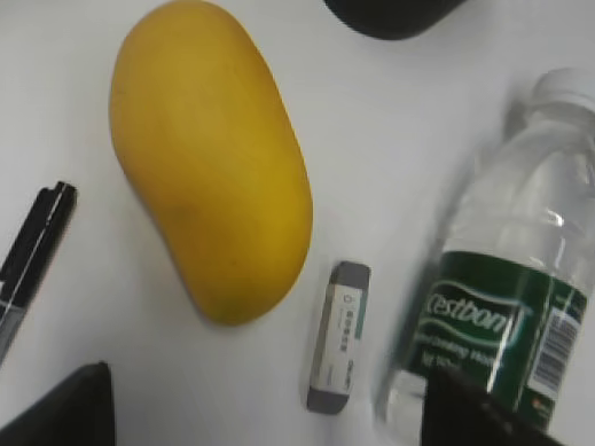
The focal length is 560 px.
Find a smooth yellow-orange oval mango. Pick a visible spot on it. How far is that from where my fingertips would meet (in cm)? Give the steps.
Where the fingertips would meet: at (265, 402), depth ≈ 12.0 cm
Smooth yellow-orange oval mango: at (204, 140), depth ≈ 18.7 cm
Forward = object depth - fingertip depth = 18.7 - 12.0 = 6.7 cm
Right of the fingertips ≈ -1.9 cm
Down from the fingertips ≈ -6.9 cm
Total distance = sqrt(forward^2 + right^2 + down^2) = sqrt(6.7^2 + (-1.9)^2 + (-6.9)^2) = 9.8 cm
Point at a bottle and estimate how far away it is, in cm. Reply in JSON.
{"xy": [521, 260], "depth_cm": 21.4}
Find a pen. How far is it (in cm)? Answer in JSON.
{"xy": [41, 232], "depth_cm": 21.2}
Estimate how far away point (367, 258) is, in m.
0.256
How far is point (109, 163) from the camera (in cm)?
22.9
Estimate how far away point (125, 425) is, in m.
0.226
